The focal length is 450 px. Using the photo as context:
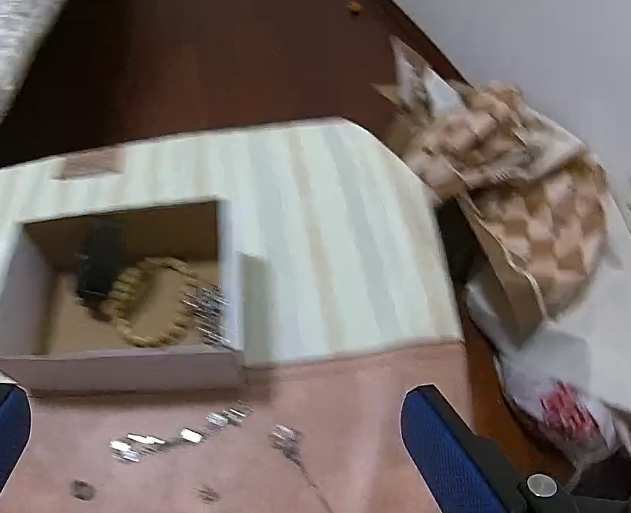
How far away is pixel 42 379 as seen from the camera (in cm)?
27.2

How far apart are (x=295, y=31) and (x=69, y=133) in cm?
86.8

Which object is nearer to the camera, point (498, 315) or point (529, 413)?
point (529, 413)

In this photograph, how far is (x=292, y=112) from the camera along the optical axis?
121.1 centimetres

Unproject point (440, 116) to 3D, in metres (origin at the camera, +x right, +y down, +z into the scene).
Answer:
(0.266, -0.280, 0.874)

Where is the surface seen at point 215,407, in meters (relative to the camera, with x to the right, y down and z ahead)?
(-0.067, 0.106, 0.299)

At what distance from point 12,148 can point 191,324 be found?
47.42 inches

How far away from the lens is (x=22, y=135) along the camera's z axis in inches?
45.67

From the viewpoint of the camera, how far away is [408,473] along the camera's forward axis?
0.910 ft

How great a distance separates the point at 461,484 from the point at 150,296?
31.3 centimetres

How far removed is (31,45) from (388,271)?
86.1 centimetres

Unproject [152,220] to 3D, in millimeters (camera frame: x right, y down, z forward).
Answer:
(-123, -28, 325)

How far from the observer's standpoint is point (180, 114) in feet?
3.95

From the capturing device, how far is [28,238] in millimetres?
314

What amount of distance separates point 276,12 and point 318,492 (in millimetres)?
1731

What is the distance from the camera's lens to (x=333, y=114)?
121.0 cm

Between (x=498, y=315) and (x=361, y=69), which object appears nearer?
(x=498, y=315)

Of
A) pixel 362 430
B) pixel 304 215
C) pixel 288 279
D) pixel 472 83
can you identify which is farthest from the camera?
pixel 472 83

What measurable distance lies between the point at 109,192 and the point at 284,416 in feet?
0.92

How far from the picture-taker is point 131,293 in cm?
34.7

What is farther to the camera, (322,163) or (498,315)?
(498,315)

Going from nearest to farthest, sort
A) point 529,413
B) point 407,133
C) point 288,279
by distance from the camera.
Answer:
point 288,279 → point 529,413 → point 407,133

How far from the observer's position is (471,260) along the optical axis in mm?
796
